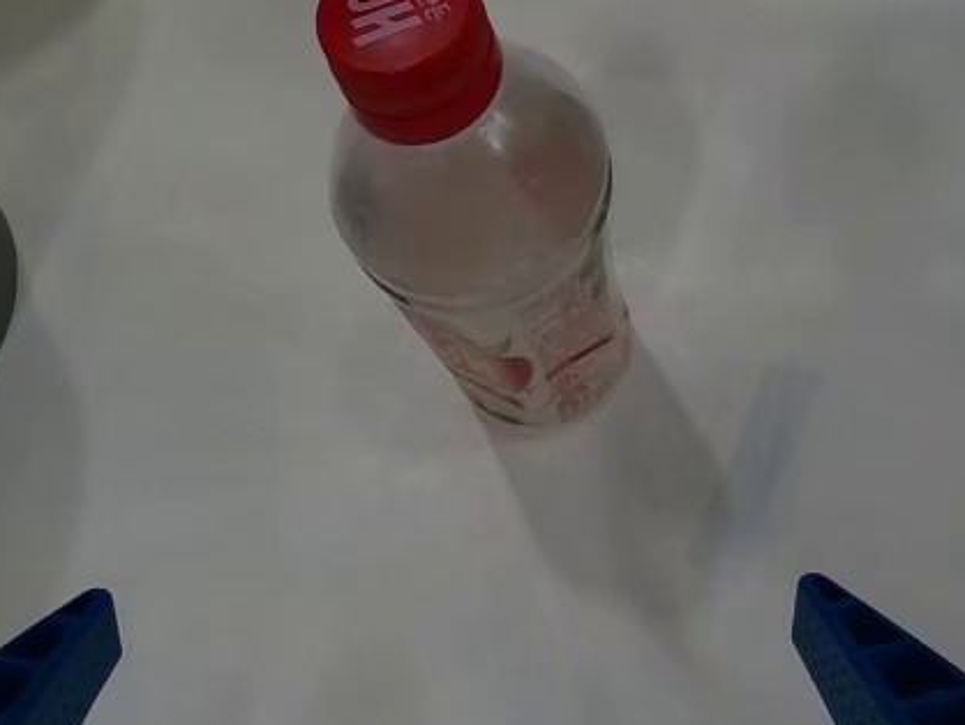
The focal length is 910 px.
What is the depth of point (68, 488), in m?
0.38
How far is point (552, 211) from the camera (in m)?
0.20
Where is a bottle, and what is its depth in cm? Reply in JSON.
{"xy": [485, 202], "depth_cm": 19.0}
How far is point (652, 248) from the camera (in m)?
0.36
